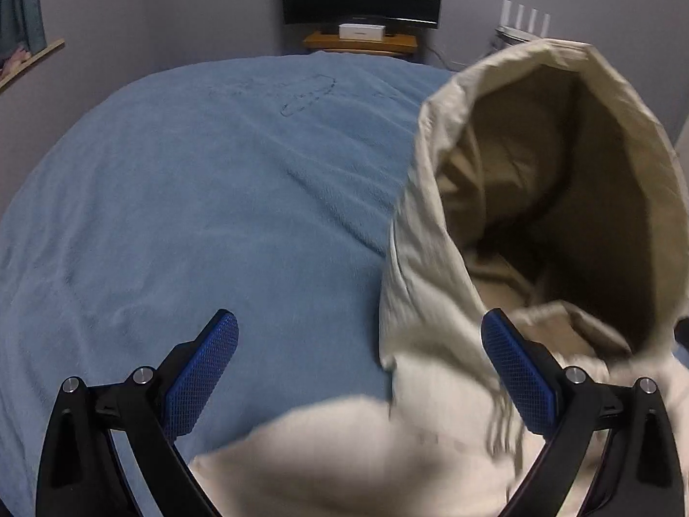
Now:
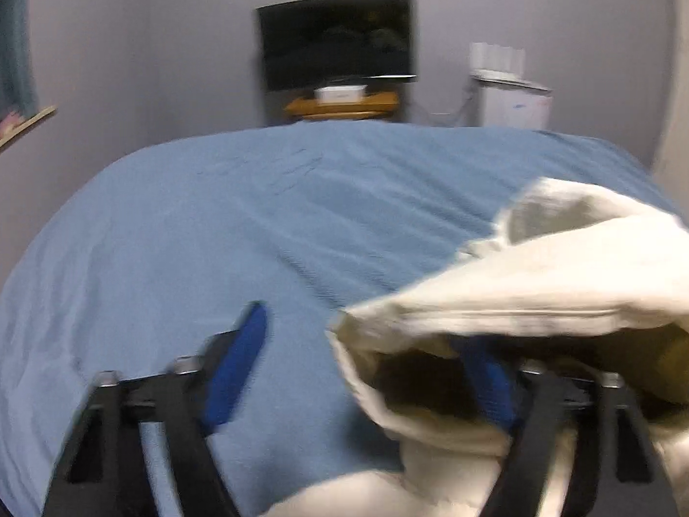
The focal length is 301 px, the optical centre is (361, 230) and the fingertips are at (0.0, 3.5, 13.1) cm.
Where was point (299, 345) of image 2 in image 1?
[298, 260]
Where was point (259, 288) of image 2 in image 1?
[263, 203]
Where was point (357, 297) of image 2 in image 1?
[361, 216]
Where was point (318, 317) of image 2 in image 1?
[320, 233]
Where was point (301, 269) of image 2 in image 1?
[307, 185]
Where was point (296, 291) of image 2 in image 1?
[300, 206]
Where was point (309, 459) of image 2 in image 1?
[300, 376]
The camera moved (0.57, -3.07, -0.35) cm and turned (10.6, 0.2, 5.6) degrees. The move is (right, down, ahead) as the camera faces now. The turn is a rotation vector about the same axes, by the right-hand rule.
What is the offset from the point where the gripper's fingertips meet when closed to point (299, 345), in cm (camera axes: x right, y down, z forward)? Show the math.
In image 1: (298, 260)
Lens distortion: too large to triangulate
Depth ≈ 29.5 cm
Right of the camera ≈ -6.6 cm
Down from the camera ≈ 12.1 cm
From the fingertips = (right, down, depth) - fingertips = (-6.6, 12.1, 29.5) - (0.0, 3.5, 13.1) = (-6.6, 8.6, 16.4) cm
Would closing now pinch that exact spot? no
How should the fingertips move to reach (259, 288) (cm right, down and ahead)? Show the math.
In image 1: (263, 203)
Lens distortion: too large to triangulate
Depth ≈ 35.7 cm
Right of the camera ≈ -12.8 cm
Down from the camera ≈ 7.3 cm
From the fingertips = (right, down, depth) - fingertips = (-12.8, 7.3, 35.7) - (0.0, 3.5, 13.1) = (-12.8, 3.8, 22.6) cm
Would closing now pinch that exact spot? no
